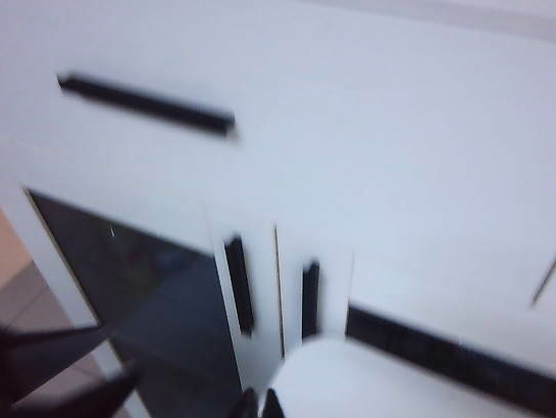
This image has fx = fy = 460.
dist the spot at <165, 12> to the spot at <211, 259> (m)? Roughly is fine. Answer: I'd say 0.24 meters.
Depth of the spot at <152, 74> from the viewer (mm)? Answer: Around 334 millimeters.
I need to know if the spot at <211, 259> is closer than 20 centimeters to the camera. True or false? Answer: false
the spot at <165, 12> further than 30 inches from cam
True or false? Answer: false
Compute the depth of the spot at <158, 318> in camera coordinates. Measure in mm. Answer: About 630 millimeters from the camera.
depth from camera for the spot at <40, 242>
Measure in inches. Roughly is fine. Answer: That's 25 inches.
